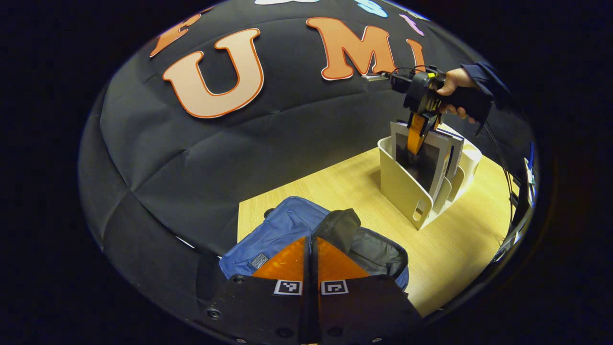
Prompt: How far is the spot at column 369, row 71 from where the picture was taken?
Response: 404 mm

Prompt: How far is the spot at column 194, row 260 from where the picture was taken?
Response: 395 mm

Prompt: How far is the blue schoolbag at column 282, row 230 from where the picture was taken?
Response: 351 mm

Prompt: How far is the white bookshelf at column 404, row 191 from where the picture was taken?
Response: 335 mm

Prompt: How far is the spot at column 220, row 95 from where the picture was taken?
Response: 341 mm

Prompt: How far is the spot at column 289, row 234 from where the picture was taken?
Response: 340 mm

